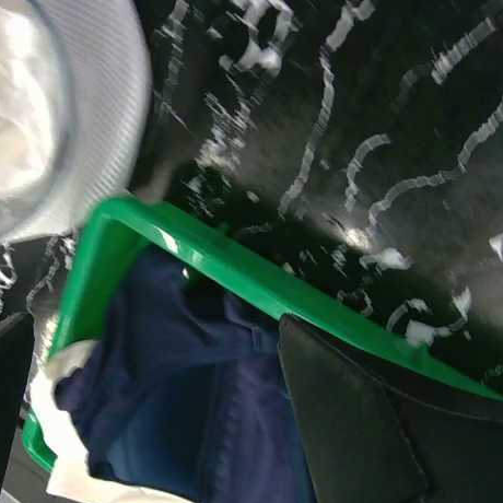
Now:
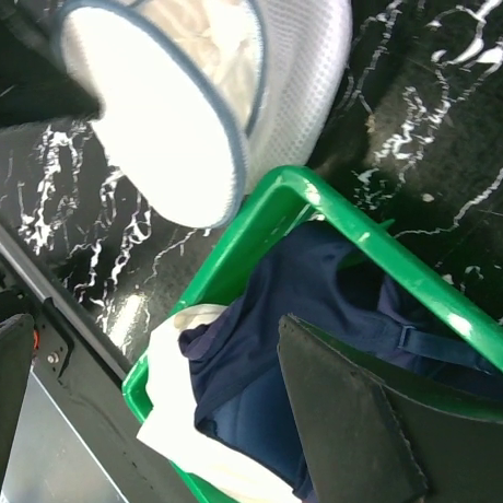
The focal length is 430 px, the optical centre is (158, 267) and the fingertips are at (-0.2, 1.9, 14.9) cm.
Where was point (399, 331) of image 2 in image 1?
[250, 335]
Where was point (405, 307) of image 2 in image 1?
[248, 312]
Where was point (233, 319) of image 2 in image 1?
[97, 362]
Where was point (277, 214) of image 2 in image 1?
[117, 242]
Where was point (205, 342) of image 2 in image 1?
[75, 392]
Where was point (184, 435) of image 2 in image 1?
[89, 481]
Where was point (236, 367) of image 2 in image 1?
[113, 407]
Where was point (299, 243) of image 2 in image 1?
[144, 267]
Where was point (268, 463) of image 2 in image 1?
[170, 488]
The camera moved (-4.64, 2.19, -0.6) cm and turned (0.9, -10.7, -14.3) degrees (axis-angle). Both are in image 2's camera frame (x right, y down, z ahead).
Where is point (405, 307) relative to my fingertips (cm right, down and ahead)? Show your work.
In image 1: (248, 312)
Lens distortion: small
Without the rotation = (248, 312) rotated by (-0.9, 10.7, 14.3) degrees = (320, 354)
Disparity in x = 320 − 405 = -85 px
Pixels from centre = 320 − 158 = 162 px
Depth = (focal length × move right − pixels from centre × move ahead) ÷ disparity = (430 × (-4.64) − 162 × (-0.6)) ÷ (-85) = (-1995.2 − (-97.2)) ÷ (-85) = -1898 ÷ (-85) = 22.3 cm
Right of the camera = (x − centre x) × depth ÷ focal length = (405 − 158) × 22.3 ÷ 430 = 12.8 cm
Down from the camera = (y − centre y) × depth ÷ focal length = (307 − 267) × 22.3 ÷ 430 = 2.1 cm
From the fingertips = (right, down, depth) − fingertips = (12.8, 2.1, 22.3) − (-0.2, 1.9, 14.9) = (13.0, 0.2, 7.4) cm
Between the fingers? no
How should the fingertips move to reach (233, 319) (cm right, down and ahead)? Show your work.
In image 1: (97, 362)
Lens distortion: small
Without the rotation = (97, 362) rotated by (-0.9, 10.7, 14.3) degrees = (155, 360)
Disparity in x = 155 − 233 = -78 px
Pixels from centre = 155 − 158 = -3 px
Depth = (focal length × move right − pixels from centre × move ahead) ÷ disparity = (430 × (-4.64) − (-3) × (-0.6)) ÷ (-78) = (-1995.2 − 1.8) ÷ (-78) = -1997 ÷ (-78) = 25.6 cm
Right of the camera = (x − centre x) × depth ÷ focal length = (233 − 158) × 25.6 ÷ 430 = 4.5 cm
Down from the camera = (y − centre y) × depth ÷ focal length = (319 − 267) × 25.6 ÷ 430 = 3.1 cm
From the fingertips = (right, down, depth) − fingertips = (4.5, 3.1, 25.6) − (-0.2, 1.9, 14.9) = (4.7, 1.2, 10.7) cm
Between the fingers? no
